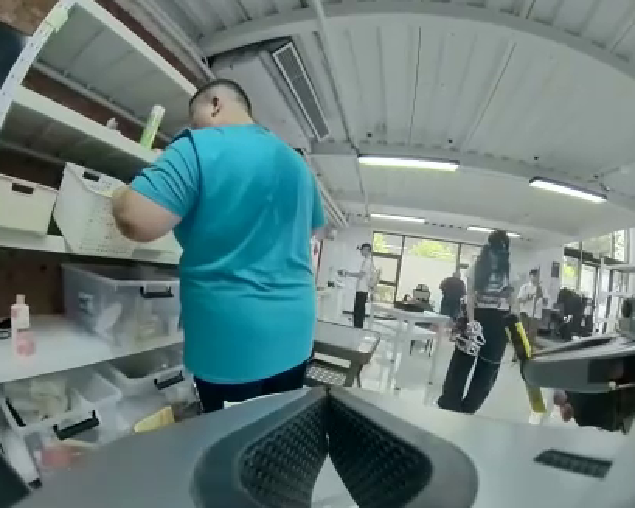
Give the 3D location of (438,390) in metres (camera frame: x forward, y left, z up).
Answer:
(1.967, -1.228, -1.372)

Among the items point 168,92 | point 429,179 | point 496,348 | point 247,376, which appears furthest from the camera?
point 429,179

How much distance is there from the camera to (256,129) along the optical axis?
655 millimetres

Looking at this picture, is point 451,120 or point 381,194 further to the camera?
point 381,194

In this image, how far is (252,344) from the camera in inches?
23.84

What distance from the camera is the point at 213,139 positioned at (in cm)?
54.6

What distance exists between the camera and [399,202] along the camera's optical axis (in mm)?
4576

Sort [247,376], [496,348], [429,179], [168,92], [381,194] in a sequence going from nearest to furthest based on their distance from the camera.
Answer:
[247,376] < [168,92] < [496,348] < [429,179] < [381,194]

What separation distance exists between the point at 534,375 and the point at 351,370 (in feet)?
3.972

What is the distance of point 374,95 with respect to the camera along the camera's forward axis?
2.116 metres

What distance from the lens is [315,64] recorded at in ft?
6.094

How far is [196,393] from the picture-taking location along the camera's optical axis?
1119 mm

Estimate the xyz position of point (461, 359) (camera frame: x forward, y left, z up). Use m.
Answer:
(1.519, -1.119, -0.804)

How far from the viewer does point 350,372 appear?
121.8cm

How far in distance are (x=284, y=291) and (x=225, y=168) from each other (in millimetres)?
371

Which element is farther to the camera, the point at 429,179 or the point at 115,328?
the point at 429,179

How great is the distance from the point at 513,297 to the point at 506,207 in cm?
324.0

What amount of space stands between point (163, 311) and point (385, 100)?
259.6 cm

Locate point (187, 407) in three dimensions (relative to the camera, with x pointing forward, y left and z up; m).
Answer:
(1.057, 0.741, -0.844)

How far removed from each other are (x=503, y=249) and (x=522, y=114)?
151.9 cm

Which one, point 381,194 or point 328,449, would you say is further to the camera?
point 381,194

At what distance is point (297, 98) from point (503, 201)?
3.748m

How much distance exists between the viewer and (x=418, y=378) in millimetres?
2281
